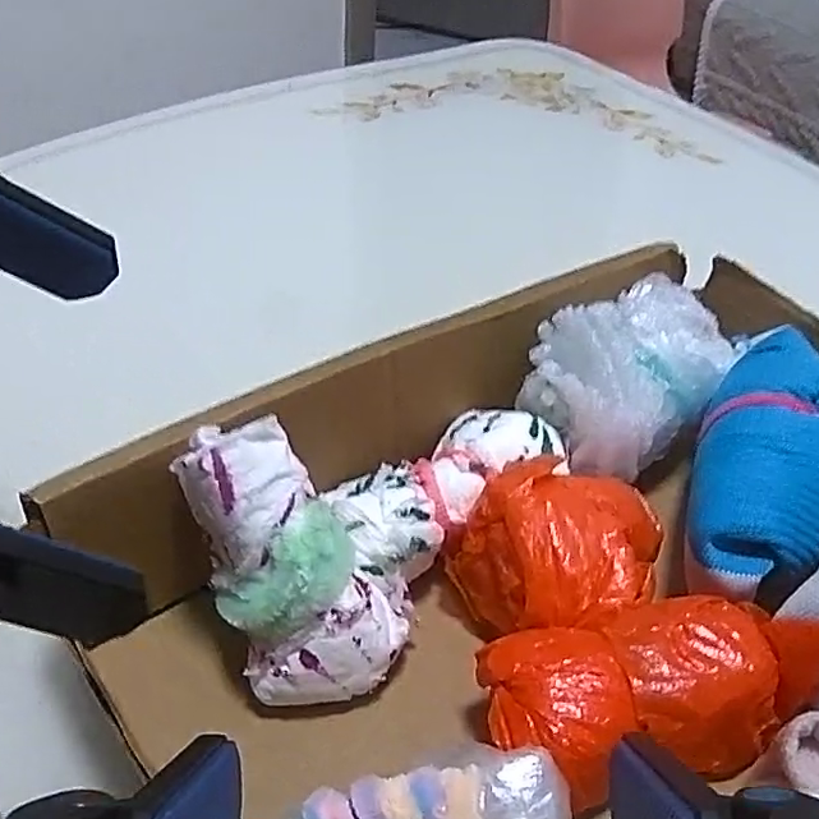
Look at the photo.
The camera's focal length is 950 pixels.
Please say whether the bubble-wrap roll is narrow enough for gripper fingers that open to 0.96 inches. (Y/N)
N
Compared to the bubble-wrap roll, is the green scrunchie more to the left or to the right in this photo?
Left
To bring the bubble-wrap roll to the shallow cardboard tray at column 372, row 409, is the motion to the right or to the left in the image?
Left
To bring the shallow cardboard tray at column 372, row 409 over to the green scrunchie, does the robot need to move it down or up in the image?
Down
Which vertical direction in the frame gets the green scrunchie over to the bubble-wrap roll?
Up
